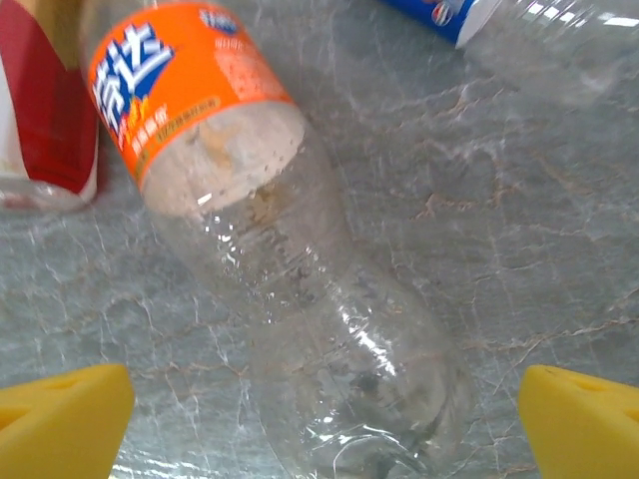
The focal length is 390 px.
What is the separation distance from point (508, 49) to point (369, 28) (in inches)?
2.88

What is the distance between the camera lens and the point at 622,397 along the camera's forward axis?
7.3 cm

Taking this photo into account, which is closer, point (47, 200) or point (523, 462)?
point (523, 462)

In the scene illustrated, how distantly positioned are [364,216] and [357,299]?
66mm

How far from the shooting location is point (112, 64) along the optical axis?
5.24 inches

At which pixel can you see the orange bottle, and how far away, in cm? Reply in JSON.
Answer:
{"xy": [270, 260], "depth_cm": 12.6}

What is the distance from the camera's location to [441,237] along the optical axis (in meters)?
0.178

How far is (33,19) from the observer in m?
0.160

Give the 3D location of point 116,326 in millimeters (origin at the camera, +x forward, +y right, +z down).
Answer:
(188, -100, 44)

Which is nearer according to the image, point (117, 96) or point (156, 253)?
point (117, 96)

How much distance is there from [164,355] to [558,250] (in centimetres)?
18.6

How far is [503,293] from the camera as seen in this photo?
171mm

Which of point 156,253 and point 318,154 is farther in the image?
point 156,253

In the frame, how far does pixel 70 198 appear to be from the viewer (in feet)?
0.585

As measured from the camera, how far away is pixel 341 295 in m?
0.125

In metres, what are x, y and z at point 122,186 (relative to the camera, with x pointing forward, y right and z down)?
(0.200, -0.104, -0.026)

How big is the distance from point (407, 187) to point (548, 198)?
6.3cm

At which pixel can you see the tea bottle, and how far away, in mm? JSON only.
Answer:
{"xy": [39, 120], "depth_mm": 158}

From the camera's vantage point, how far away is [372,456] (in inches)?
4.46
